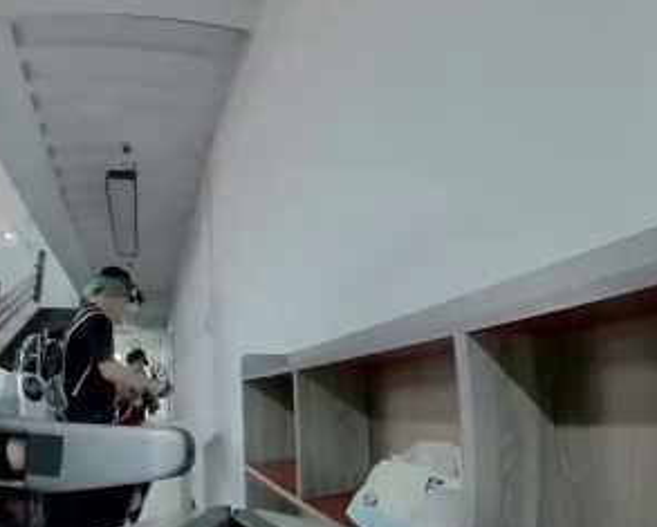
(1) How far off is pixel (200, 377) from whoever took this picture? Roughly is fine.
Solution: That's 1.89 metres.
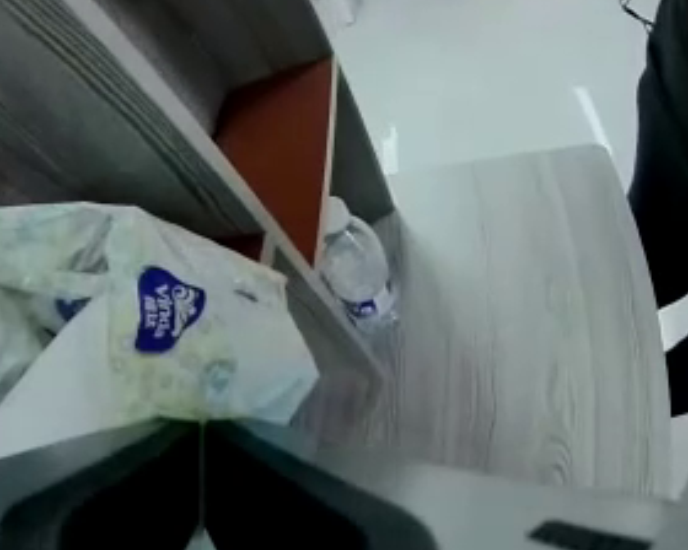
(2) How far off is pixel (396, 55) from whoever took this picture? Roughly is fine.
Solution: That's 2.04 metres.
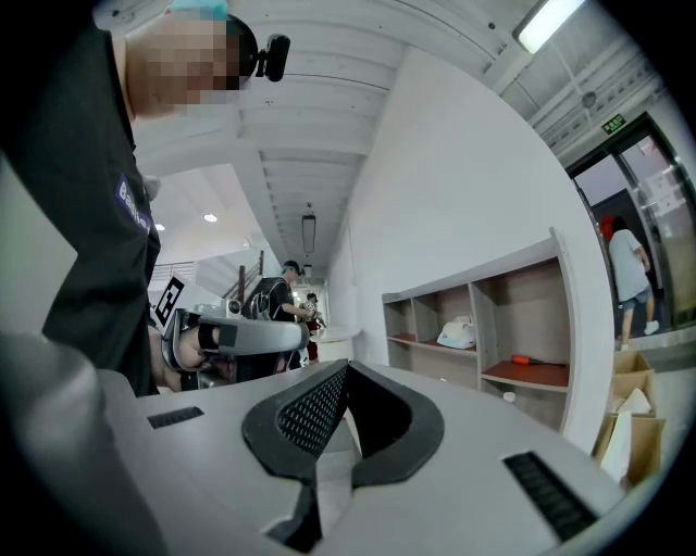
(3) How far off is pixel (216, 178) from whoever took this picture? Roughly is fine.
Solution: That's 2.20 metres.
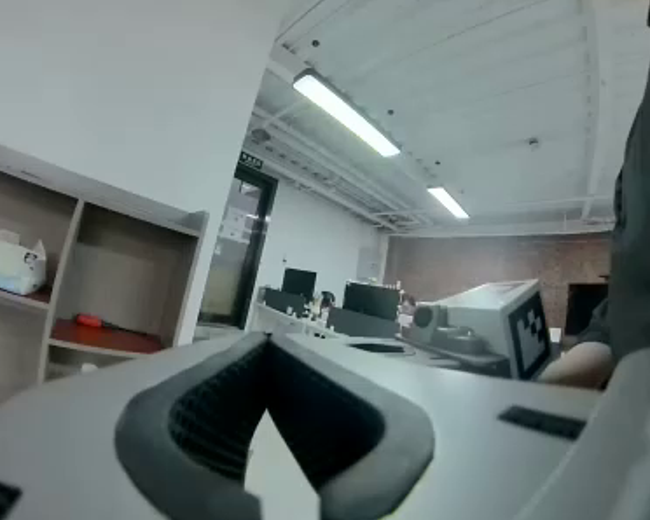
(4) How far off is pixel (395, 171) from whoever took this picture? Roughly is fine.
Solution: That's 3.55 metres.
